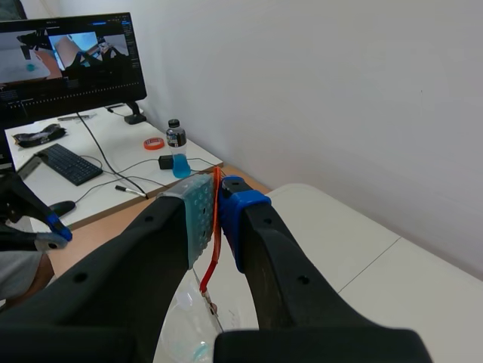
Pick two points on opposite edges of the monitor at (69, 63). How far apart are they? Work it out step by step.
Real span ≈ 37.2 cm
Edges: (66, 18), (73, 112)
Apparent span = √((73 − 66)² + (112 − 18)²) = 94 px
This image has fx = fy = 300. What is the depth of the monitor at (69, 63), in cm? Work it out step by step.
Distance from the camera = focal length × real span ÷ apparent span = 300 × 37.2 ÷ 94 = 118.7 cm
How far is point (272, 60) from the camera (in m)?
0.834
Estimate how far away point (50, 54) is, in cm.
116.1
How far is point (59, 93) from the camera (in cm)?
123.3
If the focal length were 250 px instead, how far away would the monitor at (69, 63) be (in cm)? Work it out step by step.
Distance from the camera = focal length × real span ÷ apparent span = 250 × 37.2 ÷ 94 = 98.9 cm
